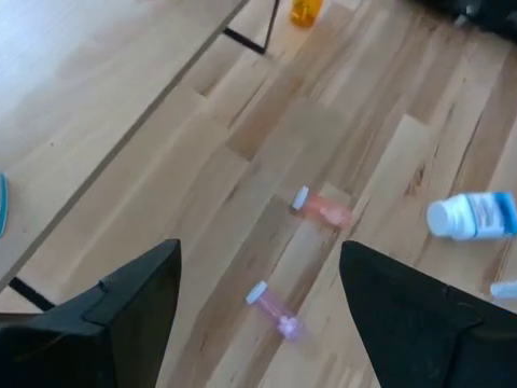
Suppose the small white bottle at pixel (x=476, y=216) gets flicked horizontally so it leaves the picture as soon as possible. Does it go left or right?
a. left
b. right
b. right
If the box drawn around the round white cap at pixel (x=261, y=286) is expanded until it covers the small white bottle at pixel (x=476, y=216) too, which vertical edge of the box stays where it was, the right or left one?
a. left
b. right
a. left
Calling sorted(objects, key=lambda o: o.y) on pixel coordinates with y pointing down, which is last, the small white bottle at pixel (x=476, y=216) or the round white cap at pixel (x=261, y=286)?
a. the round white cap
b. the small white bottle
a. the round white cap
